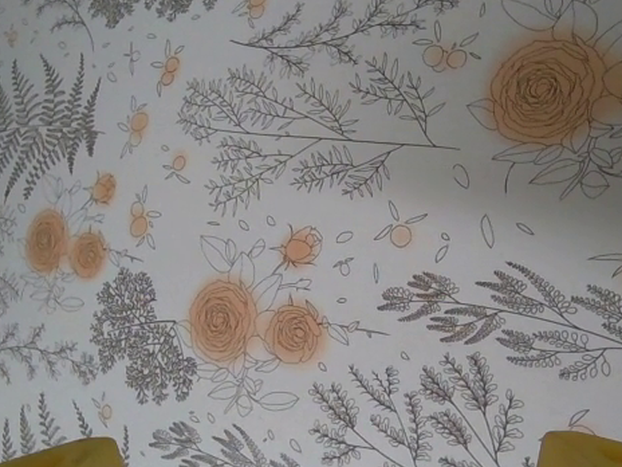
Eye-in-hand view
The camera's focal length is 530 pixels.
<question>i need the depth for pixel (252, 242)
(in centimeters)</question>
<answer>around 25.1 cm</answer>
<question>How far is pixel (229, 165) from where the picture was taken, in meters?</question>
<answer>around 0.266 m</answer>
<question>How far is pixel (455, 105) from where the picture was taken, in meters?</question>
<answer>around 0.214 m</answer>
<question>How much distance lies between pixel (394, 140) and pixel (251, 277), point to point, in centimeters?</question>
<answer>around 9.1 cm</answer>
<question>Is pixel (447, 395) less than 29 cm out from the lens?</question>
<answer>yes</answer>
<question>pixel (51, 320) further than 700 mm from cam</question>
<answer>no</answer>
